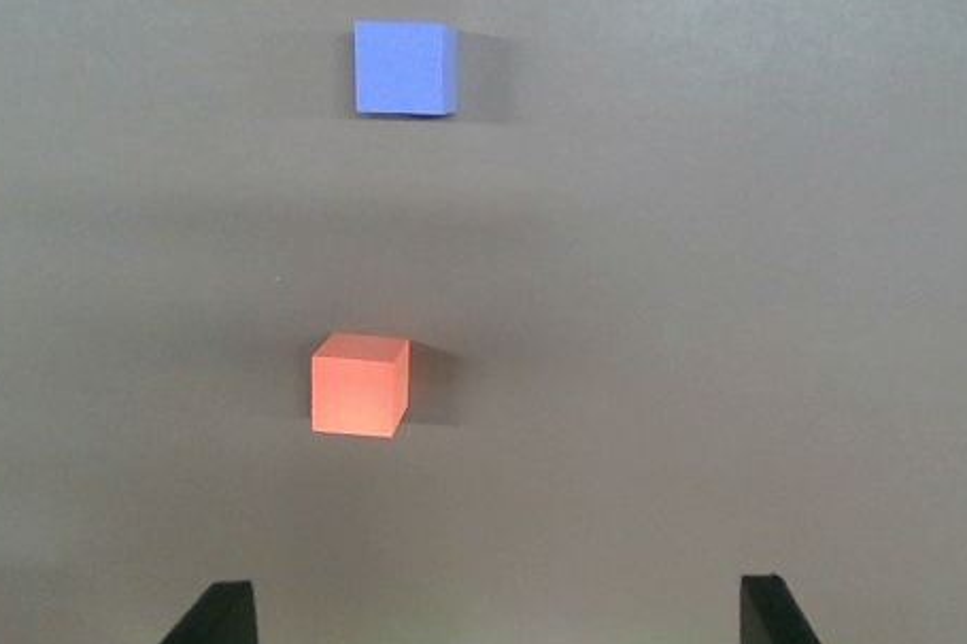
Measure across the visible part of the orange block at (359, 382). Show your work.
Physical span ≈ 7.6 cm
Edge pixels: (356, 435), (363, 337)
Apparent span = sqrt((363 - 356)^2 + (435 - 337)^2) = 98 px
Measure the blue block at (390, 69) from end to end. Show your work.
Physical span ≈ 6.8 cm
Edge pixels: (355, 69), (455, 69)
Apparent span = 455 - 355 = 100 px
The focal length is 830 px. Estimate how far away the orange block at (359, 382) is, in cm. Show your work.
Distance = focal length * physical span / apparent span = 830 * 7.6 / 98 = 64.4 cm
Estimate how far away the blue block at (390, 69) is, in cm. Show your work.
Distance = focal length * physical span / apparent span = 830 * 6.8 / 100 = 56.4 cm
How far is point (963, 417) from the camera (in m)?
0.659
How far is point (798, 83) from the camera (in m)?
0.602
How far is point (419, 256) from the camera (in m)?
0.650
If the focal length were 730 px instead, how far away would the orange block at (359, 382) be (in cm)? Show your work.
Distance = focal length * physical span / apparent span = 730 * 7.6 / 98 = 56.6 cm
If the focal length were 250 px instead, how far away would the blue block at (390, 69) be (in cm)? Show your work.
Distance = focal length * physical span / apparent span = 250 * 6.8 / 100 = 17.0 cm
